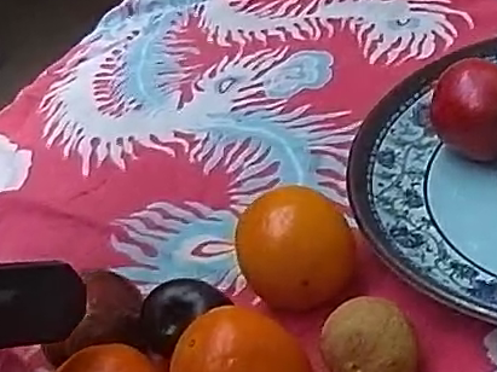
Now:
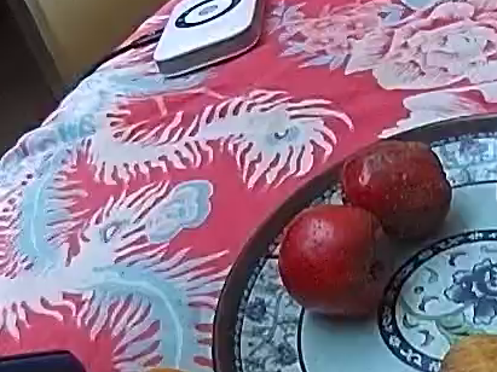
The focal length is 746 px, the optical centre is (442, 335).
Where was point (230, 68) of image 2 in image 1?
out of view
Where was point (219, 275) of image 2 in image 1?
[343, 130]
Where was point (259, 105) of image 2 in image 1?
out of view
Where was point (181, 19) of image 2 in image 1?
out of view
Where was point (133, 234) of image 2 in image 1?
[250, 89]
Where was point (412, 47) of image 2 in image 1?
out of view
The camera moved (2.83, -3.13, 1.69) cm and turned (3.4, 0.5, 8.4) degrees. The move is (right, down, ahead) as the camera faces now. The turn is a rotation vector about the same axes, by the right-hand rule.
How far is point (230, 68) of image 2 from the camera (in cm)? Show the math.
Match in image 1: out of view, so can't triangulate
Depth ≈ 36.1 cm
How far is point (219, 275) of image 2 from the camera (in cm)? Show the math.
Match in image 1: (343, 130)
Lens distortion: too large to triangulate
Depth ≈ 24.7 cm
